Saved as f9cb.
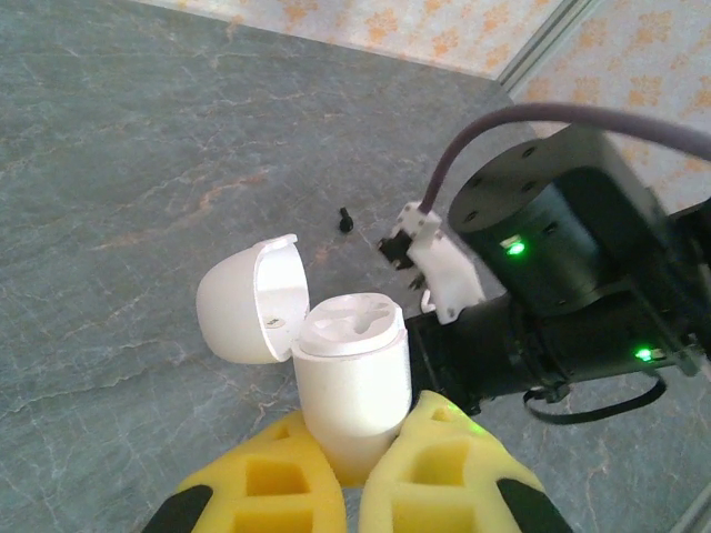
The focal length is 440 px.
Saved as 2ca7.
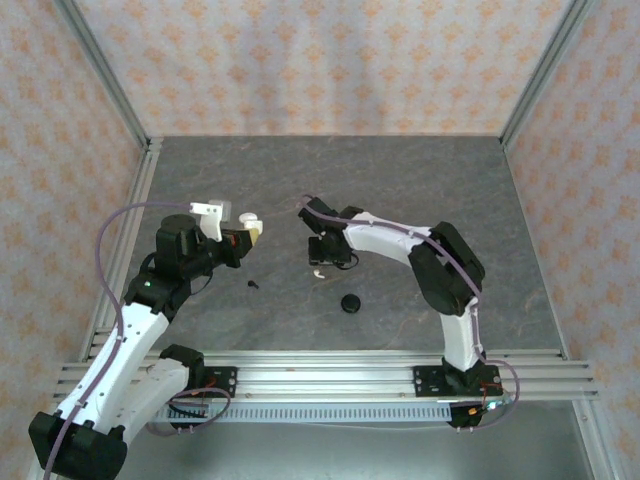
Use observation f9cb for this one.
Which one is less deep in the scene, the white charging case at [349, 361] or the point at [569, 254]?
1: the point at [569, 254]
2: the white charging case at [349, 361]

2: the white charging case at [349, 361]

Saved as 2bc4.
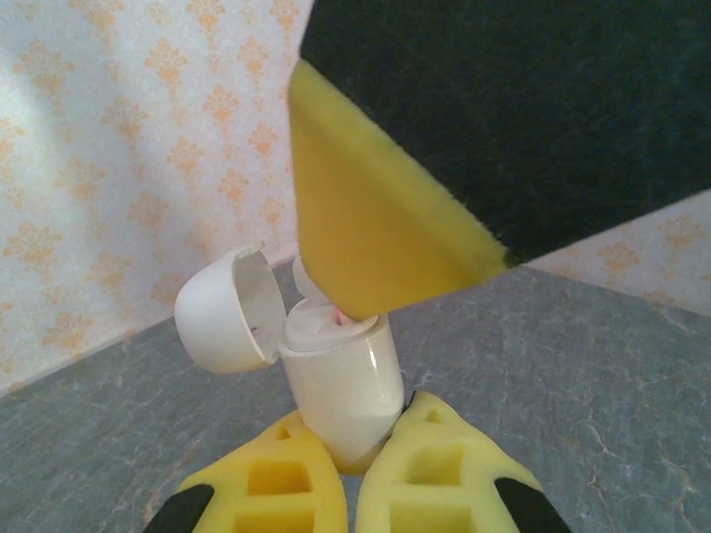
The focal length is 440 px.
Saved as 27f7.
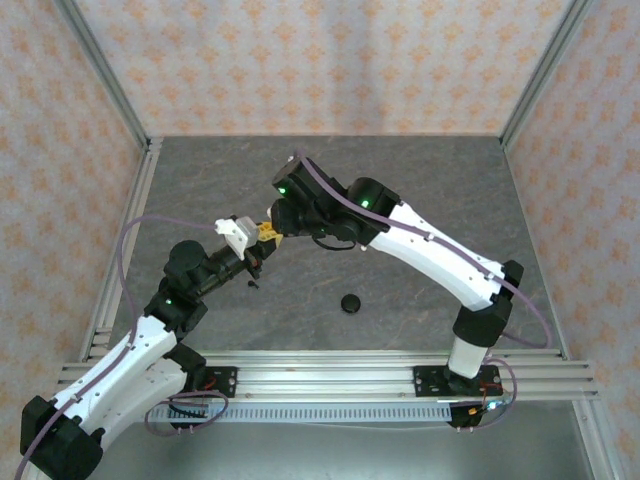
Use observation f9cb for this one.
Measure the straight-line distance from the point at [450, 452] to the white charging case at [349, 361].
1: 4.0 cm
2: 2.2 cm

2: 2.2 cm

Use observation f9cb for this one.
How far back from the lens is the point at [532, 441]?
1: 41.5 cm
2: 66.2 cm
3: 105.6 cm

1: 41.5 cm

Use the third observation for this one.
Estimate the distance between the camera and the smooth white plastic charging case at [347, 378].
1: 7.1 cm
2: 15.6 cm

1: 7.1 cm

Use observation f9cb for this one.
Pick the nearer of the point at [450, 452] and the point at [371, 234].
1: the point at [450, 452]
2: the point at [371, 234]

1: the point at [450, 452]

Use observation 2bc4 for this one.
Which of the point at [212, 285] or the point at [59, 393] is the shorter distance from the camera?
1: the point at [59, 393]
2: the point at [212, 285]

2: the point at [212, 285]

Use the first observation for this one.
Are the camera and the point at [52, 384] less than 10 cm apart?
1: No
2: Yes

1: No

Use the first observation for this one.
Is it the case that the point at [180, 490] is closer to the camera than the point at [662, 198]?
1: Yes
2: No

1: Yes

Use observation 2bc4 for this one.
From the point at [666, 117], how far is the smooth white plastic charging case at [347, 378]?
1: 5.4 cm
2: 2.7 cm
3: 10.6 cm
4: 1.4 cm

1: 5.4 cm

